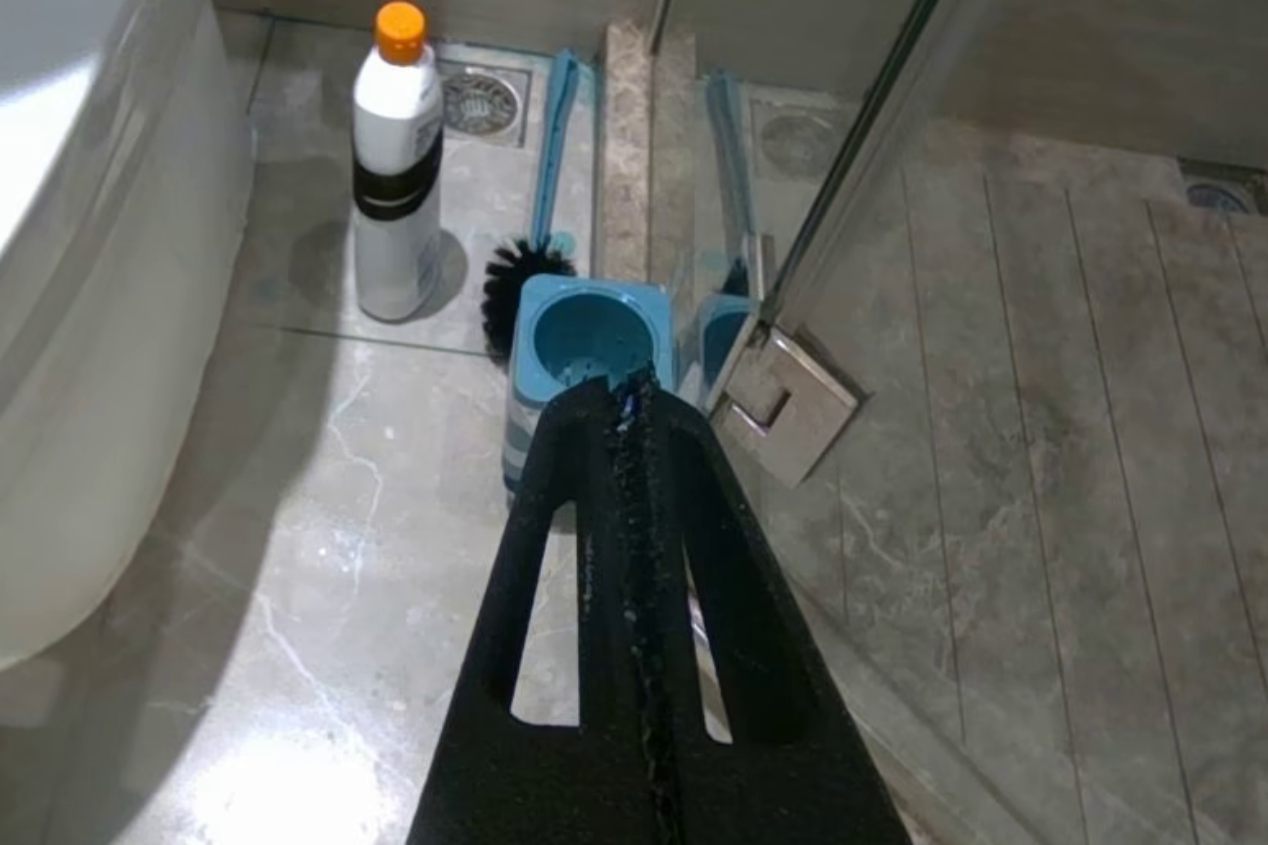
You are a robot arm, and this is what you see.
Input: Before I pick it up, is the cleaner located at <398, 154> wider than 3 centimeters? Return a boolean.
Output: True
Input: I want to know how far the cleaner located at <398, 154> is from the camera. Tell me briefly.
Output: Close to 72.4 centimeters.
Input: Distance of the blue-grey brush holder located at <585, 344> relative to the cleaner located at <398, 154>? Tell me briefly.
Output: Roughly 18.3 centimeters.
